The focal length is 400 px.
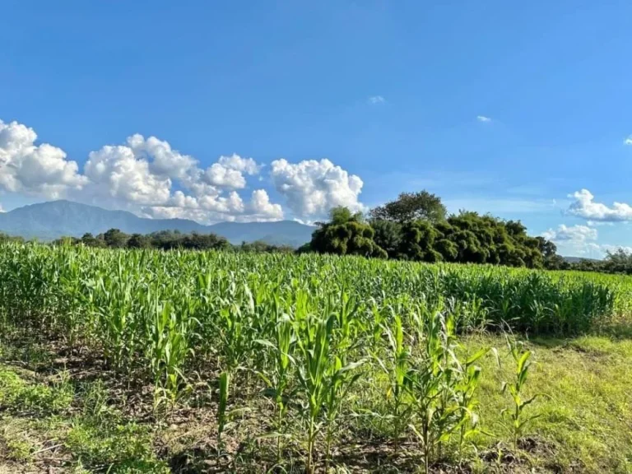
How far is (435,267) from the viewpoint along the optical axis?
11.8 metres

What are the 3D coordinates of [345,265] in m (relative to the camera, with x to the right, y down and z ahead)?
(0.80, 0.78, 10.93)

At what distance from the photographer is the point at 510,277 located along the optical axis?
36.9ft

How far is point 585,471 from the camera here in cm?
290

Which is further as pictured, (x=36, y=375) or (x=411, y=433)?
(x=36, y=375)

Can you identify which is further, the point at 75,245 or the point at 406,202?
the point at 406,202

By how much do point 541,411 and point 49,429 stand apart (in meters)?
4.32

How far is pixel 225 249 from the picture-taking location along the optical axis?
13.3m

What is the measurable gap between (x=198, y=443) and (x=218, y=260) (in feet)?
22.7

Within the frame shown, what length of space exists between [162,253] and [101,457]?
24.4 feet

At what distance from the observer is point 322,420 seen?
2.81 metres

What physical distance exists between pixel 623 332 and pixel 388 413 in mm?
8516

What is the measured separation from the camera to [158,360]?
11.0ft

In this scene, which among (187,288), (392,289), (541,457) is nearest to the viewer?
(541,457)

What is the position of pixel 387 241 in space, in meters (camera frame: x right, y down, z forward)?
(5.80, 0.37, 32.34)

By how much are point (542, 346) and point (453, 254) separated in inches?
985

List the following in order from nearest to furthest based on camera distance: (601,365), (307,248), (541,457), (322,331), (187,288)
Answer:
(322,331) < (541,457) < (187,288) < (601,365) < (307,248)

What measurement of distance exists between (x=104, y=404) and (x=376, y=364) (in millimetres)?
2392

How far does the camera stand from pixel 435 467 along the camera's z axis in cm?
283

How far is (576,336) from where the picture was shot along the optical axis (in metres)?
8.45

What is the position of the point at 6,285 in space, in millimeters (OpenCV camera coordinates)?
(-4792, 757, 6137)

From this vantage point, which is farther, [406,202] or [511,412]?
[406,202]

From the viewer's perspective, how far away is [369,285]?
8164mm
